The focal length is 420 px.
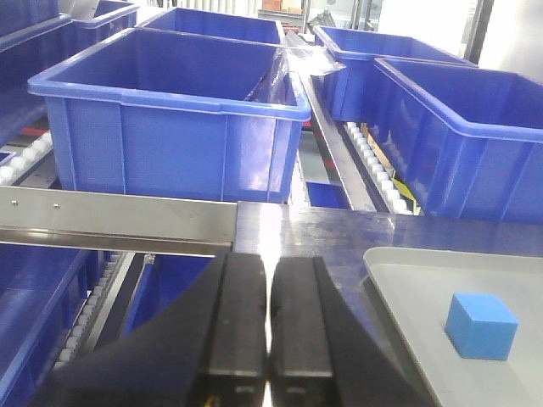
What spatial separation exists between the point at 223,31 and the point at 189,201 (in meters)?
0.901

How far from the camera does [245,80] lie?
0.950 meters

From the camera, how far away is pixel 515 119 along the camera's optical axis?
0.932 meters

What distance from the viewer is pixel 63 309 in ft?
3.293

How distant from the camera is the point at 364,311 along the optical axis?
372 millimetres

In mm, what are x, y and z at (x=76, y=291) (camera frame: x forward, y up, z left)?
(1076, -266, 464)

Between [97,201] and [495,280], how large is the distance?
49.2cm

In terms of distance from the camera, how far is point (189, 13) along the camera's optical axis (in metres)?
1.323

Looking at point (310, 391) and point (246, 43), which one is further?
point (246, 43)

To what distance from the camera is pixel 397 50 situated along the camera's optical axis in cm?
137.9

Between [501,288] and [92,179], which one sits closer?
[501,288]

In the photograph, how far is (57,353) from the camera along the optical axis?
0.927m

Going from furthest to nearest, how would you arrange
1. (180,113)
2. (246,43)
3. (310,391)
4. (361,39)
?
(361,39)
(246,43)
(180,113)
(310,391)

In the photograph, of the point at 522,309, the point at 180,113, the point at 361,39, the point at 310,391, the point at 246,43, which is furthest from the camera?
the point at 361,39

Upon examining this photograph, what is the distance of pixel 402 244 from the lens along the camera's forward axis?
1.639 ft

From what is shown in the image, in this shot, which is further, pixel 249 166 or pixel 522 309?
pixel 249 166

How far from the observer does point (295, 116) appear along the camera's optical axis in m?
0.537

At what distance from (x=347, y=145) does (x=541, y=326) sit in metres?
0.619

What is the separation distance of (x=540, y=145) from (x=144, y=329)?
635 millimetres

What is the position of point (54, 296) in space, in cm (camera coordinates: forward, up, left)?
(93.5, -24.2, 45.1)

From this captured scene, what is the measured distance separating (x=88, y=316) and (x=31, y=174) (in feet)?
1.930

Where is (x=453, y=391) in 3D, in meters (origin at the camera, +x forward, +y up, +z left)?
(0.289, -0.140, -0.132)

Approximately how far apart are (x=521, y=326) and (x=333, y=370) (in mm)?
371
